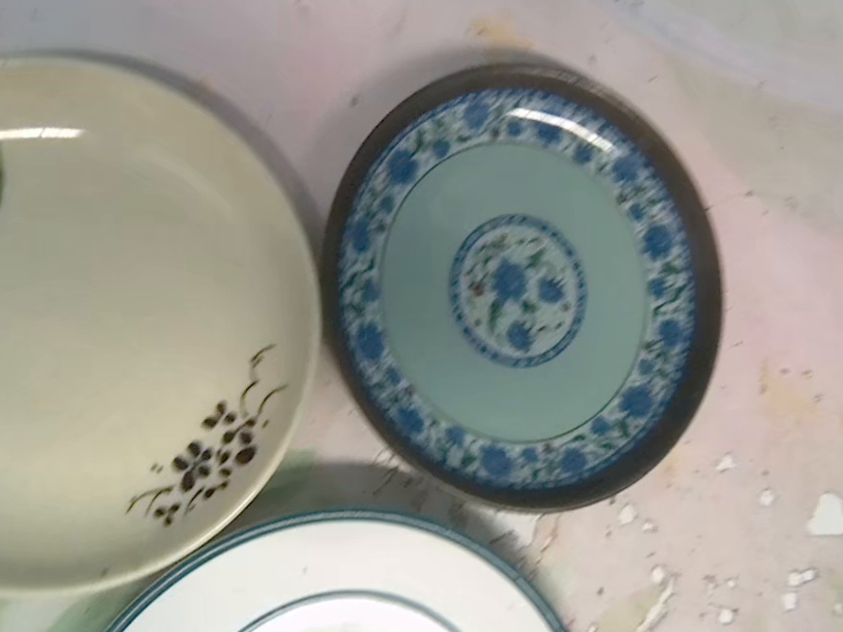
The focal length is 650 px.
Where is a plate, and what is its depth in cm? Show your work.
Location: (32, 311)
Endpoints: (22, 58), (43, 589)
Span in the image = √((43 - 22)² + (589 - 58)²) = 531 px
True span ≈ 15.3 cm
Depth = focal length · true span / span in the image = 650 · 15.3 / 531 = 18.7 cm
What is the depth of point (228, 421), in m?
0.218
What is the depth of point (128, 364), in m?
0.212
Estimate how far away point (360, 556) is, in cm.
22.4
